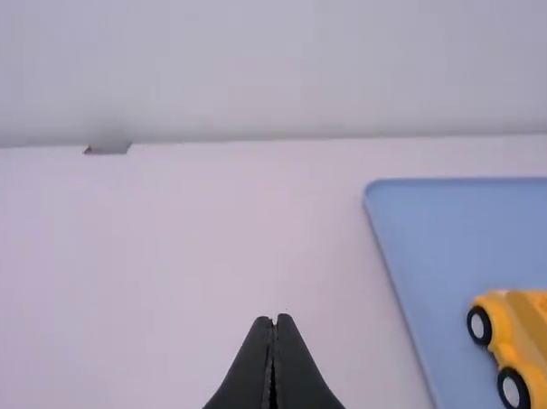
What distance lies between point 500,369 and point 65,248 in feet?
1.297

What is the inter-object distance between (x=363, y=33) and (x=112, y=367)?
0.482 m

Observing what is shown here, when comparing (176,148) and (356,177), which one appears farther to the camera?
(176,148)

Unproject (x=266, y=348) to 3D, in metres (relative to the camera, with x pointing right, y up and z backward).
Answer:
(-0.002, -0.030, -0.074)

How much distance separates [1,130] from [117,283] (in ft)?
1.357

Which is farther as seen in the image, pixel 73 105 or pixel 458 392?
pixel 73 105

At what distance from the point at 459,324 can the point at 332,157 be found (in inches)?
11.11

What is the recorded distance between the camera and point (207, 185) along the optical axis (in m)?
0.452

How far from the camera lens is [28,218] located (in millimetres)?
402

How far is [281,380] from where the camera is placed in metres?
0.067

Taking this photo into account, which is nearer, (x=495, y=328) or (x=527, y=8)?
(x=495, y=328)

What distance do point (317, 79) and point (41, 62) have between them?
0.394m

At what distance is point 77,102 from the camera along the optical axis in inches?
20.89

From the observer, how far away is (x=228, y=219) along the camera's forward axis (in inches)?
15.59

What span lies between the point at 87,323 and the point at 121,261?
71mm

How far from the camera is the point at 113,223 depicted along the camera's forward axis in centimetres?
39.3

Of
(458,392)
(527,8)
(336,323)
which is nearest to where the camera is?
(458,392)

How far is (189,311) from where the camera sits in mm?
299

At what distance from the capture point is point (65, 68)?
501 millimetres

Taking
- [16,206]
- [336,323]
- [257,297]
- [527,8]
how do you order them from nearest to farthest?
[336,323], [257,297], [16,206], [527,8]

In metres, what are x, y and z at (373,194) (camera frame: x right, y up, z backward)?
(0.120, 0.012, -0.427)

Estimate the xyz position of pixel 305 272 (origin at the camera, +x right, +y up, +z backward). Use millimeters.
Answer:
(30, -63, -333)

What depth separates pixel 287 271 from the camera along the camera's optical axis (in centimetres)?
33.4
